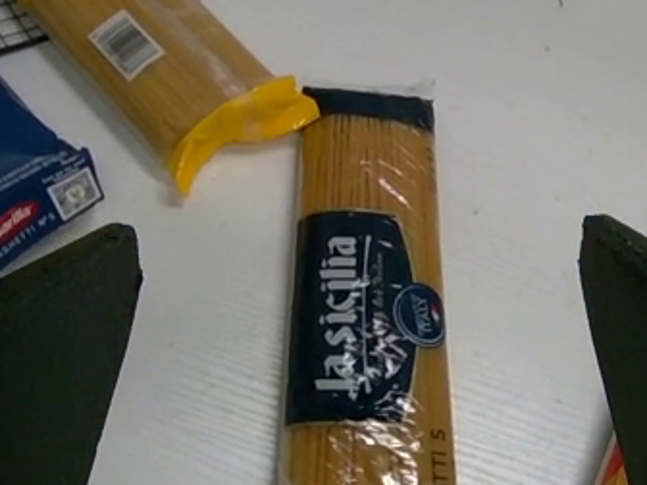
the dark-blue label at [362, 318] width, estimated - 7.1 cm
